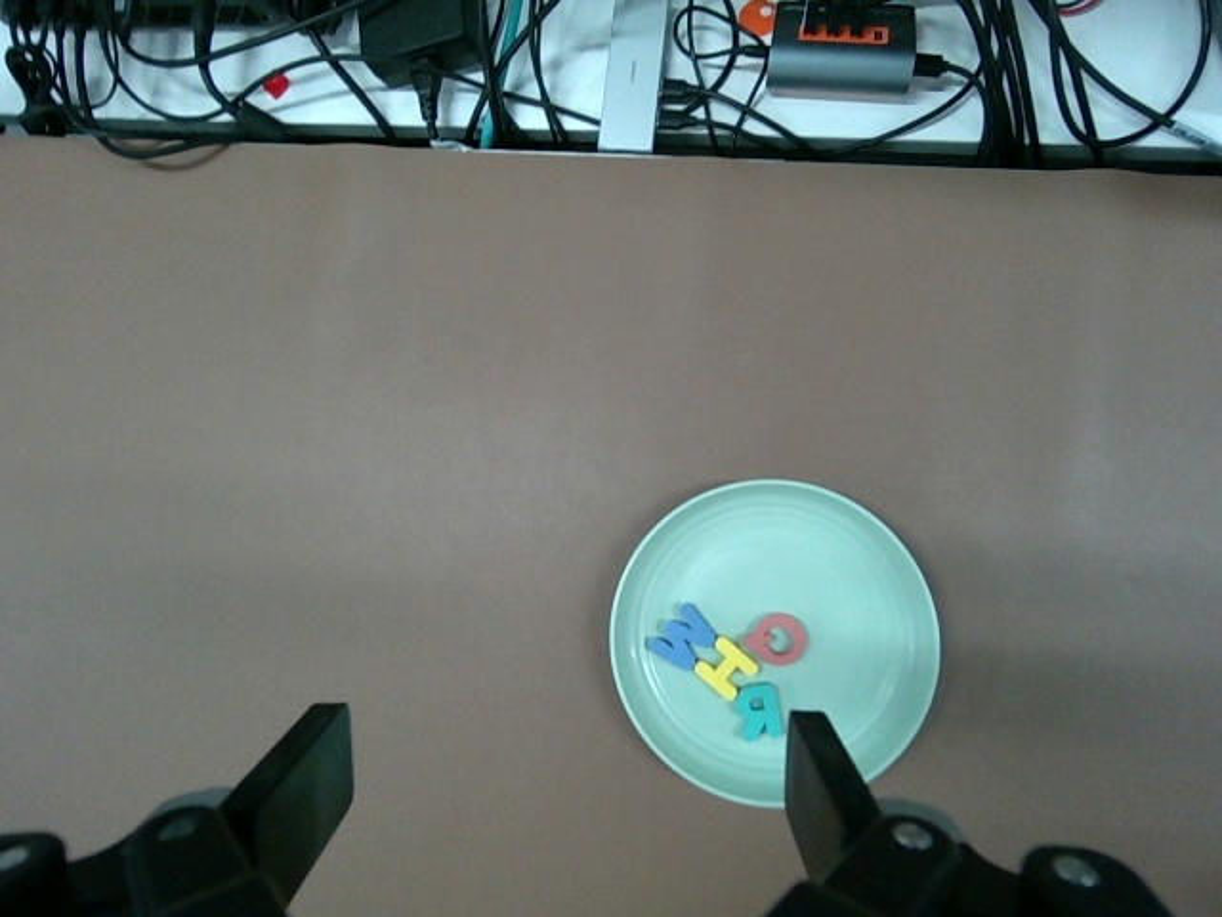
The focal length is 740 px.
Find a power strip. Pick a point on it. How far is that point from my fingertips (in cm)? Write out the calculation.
Where the fingertips would meet: at (570, 746), depth: about 16.4 cm
Power strip: at (839, 50), depth: about 48.0 cm
Ahead = object depth - fingertip depth = 48.0 - 16.4 = 31.6 cm
Right of the fingertips: about 15.5 cm
Down from the fingertips: about -33.4 cm
Total distance = sqrt(ahead^2 + right^2 + down^2) = sqrt(31.6^2 + 15.5^2 + (-33.4)^2) = 48.5 cm
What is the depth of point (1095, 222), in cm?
46.9
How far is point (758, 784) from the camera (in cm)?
45.8
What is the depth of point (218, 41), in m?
0.571
